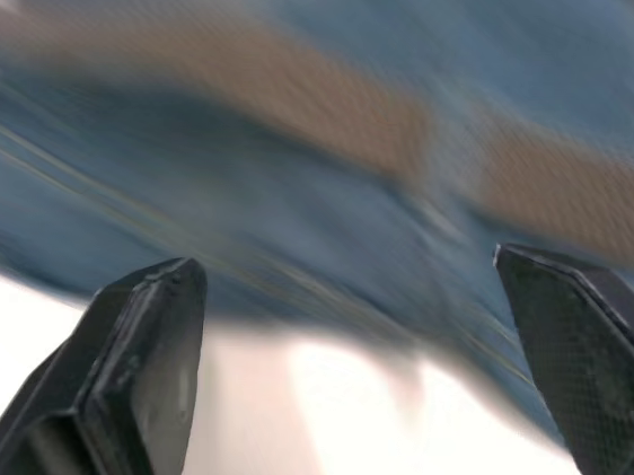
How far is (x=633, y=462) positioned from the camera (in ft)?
0.20

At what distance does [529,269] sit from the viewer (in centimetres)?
8.6

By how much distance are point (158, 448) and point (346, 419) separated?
0.323 ft

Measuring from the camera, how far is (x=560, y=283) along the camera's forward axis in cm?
7.5

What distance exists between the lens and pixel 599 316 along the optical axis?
6.5 cm

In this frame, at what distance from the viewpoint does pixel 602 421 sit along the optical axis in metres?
0.07

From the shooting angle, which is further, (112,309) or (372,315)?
(372,315)

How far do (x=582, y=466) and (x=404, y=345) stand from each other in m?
0.09

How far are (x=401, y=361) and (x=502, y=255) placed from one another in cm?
7.1

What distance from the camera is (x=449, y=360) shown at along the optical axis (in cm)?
15.4

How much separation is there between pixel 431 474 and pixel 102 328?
0.12 metres

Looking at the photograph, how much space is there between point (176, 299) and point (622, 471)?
0.07m

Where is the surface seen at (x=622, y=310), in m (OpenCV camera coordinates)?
(0.045, 0.011, 0.065)

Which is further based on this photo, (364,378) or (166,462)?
(364,378)

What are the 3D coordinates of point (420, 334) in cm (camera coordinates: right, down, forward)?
(3.6, 3.4, 15.4)

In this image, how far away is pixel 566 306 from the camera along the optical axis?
0.07 m

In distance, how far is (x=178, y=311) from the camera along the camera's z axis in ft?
0.26

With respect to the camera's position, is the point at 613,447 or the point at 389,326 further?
the point at 389,326

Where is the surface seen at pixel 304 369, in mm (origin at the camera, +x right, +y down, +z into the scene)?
(-5, 47, 157)

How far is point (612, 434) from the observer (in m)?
0.06
